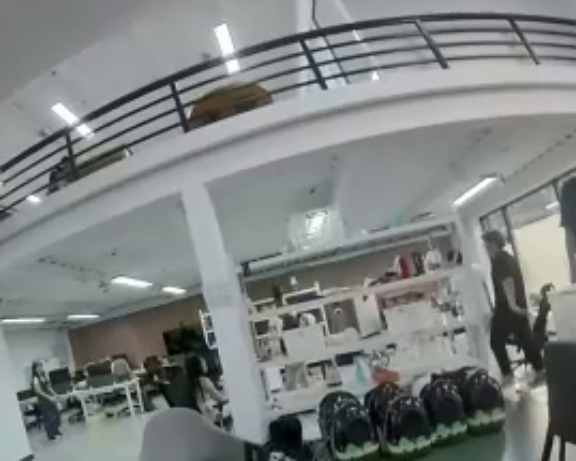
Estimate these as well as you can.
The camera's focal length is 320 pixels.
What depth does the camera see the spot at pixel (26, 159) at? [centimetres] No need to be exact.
Estimated at 322 cm.

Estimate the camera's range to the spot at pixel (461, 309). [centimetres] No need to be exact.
The spot at pixel (461, 309) sits about 281 cm away.

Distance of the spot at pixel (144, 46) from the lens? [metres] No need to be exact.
About 4.83 m.

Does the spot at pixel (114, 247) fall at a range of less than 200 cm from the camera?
no

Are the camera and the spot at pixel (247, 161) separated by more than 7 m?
no

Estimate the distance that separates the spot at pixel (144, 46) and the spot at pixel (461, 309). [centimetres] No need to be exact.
Just about 543 cm.

